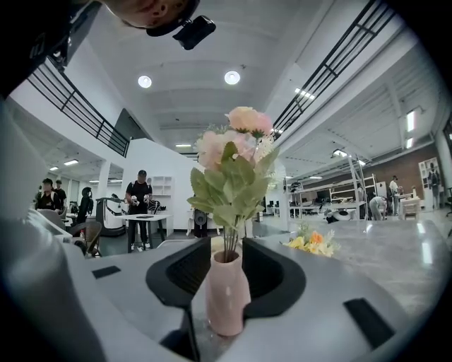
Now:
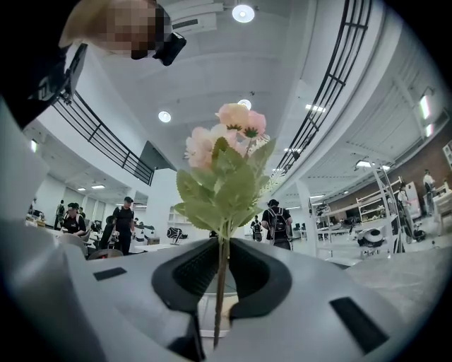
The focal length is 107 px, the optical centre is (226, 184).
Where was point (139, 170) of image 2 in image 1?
[114, 141]
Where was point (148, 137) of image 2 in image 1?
[125, 104]
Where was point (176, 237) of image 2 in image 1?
[154, 210]
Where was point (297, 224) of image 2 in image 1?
[271, 201]
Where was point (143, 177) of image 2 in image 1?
[118, 148]
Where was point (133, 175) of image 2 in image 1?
[107, 146]
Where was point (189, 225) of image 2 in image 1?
[167, 197]
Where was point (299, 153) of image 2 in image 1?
[280, 133]
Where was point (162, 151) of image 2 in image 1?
[138, 120]
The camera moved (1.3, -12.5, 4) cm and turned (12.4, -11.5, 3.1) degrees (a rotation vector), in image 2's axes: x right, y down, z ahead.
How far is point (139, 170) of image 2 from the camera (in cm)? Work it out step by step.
Same point in image 1: (114, 141)
Lens distortion: too large to triangulate
Depth ~ 365.4 cm
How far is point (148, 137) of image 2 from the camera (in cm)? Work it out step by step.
Same point in image 1: (125, 104)
Lens distortion: too large to triangulate
Depth ~ 428.0 cm
